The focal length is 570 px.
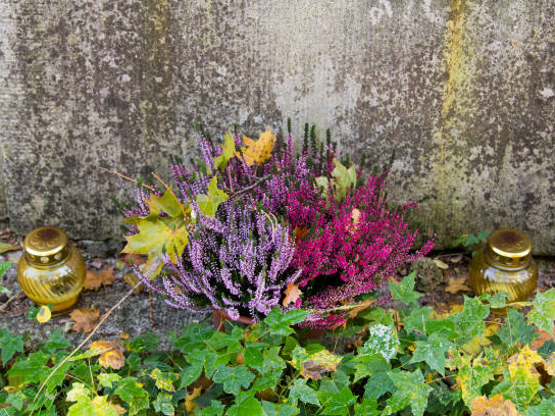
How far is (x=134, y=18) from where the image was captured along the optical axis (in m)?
2.46

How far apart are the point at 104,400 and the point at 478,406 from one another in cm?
120

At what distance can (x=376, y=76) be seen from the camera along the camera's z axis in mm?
2552

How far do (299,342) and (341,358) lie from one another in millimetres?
302

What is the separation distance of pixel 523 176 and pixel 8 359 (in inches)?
94.6

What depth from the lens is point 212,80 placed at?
2.56 metres

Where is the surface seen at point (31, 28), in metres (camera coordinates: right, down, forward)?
(-1.08, -0.79, 2.47)

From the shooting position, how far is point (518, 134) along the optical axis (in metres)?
2.63

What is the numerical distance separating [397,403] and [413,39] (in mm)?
1540

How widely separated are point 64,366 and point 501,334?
1.57 m

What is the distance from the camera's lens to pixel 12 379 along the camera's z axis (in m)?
2.26

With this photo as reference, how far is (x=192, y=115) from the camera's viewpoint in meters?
2.62

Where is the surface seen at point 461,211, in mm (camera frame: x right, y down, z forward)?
(913, 18, 2817)

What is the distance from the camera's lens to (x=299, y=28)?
248 centimetres

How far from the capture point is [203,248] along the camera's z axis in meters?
2.07

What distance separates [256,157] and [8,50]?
1226 mm

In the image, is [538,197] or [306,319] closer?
[306,319]

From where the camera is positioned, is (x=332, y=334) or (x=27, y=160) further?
(x=27, y=160)

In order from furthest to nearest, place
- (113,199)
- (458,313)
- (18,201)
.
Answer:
(18,201)
(113,199)
(458,313)

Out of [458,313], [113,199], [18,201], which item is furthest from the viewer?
[18,201]

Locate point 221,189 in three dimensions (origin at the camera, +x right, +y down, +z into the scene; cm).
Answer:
(-21, -7, 219)

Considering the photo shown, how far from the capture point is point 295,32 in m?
2.48

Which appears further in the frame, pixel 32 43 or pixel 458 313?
pixel 32 43
